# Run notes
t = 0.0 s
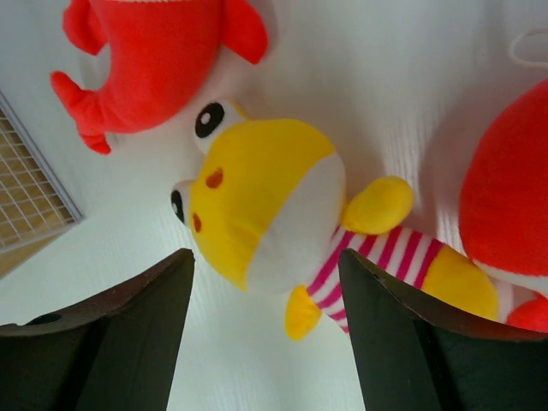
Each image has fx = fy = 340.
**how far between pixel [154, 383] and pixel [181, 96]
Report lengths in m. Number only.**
0.177

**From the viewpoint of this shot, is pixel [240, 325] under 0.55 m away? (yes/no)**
Yes.

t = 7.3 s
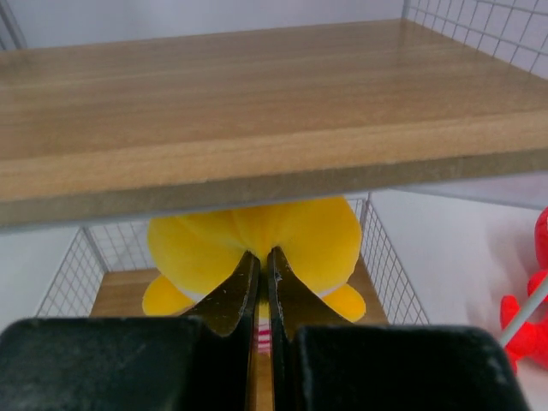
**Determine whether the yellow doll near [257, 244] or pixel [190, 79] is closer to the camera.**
yellow doll near [257, 244]

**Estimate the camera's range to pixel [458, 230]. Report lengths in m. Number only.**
0.428

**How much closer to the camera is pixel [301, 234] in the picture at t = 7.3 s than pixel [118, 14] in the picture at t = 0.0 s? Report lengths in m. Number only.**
0.034

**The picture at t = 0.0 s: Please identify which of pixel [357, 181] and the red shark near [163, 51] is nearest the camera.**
red shark near [163, 51]

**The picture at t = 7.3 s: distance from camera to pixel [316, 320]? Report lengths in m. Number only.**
0.074

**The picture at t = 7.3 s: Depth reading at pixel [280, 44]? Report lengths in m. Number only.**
0.196

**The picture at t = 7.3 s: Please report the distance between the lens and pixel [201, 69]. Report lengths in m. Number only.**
0.165

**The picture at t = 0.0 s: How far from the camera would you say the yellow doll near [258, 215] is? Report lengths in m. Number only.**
0.170

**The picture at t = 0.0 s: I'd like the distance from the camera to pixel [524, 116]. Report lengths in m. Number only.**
0.151

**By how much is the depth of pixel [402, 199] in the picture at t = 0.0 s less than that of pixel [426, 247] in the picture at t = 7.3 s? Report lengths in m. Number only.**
0.238

